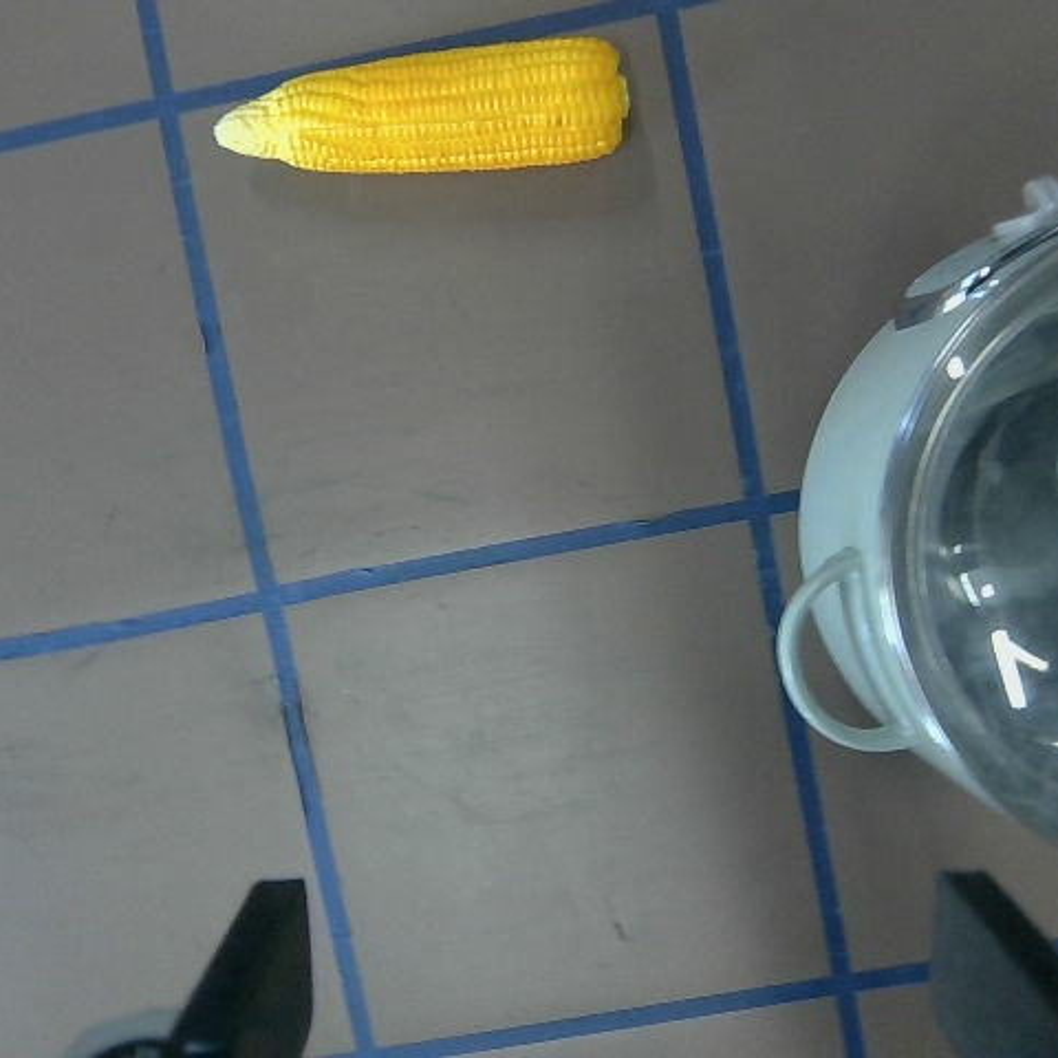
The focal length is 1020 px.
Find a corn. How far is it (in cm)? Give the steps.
Position in the image: (534, 100)
Edges: (214, 135), (627, 94)
Apparent span = √((627 - 214)² + (135 - 94)²) = 415 px
Actual span ≈ 18.5 cm
Distance = focal length · actual span / apparent span = 1020 · 18.5 / 415 = 45.5 cm
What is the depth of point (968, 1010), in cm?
13.3
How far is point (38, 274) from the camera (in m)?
0.49
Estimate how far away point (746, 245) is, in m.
0.48
